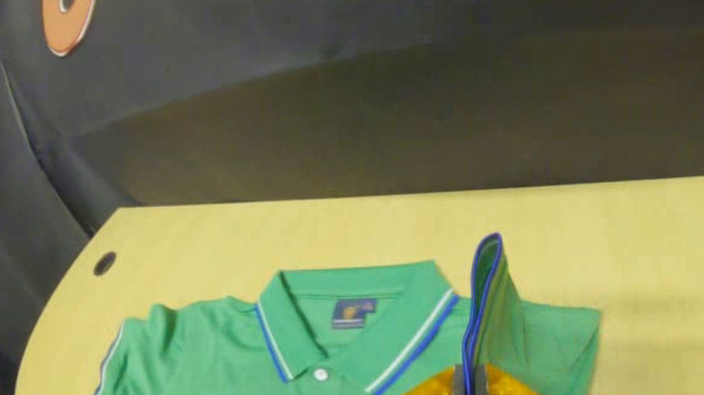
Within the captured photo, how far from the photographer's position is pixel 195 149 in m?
0.439

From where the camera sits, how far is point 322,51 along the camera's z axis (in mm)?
285

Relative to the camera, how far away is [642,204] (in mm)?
253

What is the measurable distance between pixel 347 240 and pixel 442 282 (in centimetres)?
11.5

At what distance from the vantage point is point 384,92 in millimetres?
299

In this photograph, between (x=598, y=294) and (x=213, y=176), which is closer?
(x=598, y=294)

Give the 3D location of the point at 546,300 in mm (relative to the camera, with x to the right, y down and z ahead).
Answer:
(127, 81, 226)

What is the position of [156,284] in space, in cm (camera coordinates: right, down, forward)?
(-25.0, 11.4, 41.8)

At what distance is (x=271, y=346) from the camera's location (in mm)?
291

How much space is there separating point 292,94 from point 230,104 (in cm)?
7.7

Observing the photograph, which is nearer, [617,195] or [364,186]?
[617,195]

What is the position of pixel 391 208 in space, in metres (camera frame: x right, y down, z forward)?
(0.039, 0.012, 0.379)

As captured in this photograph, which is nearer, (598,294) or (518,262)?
(598,294)

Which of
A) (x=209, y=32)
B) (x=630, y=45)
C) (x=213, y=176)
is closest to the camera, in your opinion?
(x=630, y=45)

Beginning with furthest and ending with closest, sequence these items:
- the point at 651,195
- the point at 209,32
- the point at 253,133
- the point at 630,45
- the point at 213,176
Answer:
the point at 213,176, the point at 253,133, the point at 209,32, the point at 651,195, the point at 630,45

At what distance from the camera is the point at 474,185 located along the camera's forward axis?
13.79 inches

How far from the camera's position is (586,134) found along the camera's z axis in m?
0.266

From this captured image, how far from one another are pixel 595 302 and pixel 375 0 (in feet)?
0.925

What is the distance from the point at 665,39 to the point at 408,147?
0.784 feet

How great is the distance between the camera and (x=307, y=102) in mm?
330

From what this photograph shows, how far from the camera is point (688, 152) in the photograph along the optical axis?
23.5 centimetres

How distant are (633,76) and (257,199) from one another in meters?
0.433

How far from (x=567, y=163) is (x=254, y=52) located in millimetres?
298
